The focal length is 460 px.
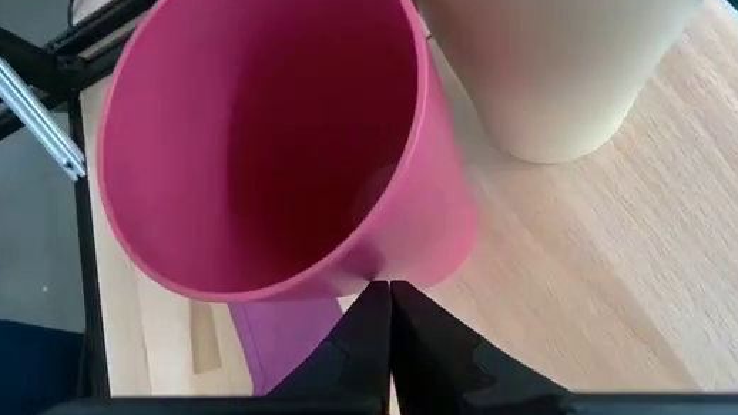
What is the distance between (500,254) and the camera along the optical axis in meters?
0.193

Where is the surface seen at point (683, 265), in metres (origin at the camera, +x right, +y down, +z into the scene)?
(0.114, 0.021, 0.171)

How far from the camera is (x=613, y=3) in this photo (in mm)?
86

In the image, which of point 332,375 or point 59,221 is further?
point 59,221

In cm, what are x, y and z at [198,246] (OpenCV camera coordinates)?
(-4.4, 1.0, 11.6)

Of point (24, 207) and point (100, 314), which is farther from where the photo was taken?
point (24, 207)

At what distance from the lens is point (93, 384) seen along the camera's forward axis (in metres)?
0.437

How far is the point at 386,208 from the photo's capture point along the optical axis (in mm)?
81

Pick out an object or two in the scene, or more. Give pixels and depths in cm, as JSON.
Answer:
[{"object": "cream cup", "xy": [562, 42], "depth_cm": 9.8}]

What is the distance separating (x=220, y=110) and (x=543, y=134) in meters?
0.107

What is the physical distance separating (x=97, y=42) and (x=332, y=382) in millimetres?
605

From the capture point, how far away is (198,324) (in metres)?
0.410

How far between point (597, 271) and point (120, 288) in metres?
0.437

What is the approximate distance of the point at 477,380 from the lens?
0.062m

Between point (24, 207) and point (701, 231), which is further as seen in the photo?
point (24, 207)

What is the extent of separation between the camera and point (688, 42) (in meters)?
0.186

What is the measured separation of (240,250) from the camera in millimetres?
131

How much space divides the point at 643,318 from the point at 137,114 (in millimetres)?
180
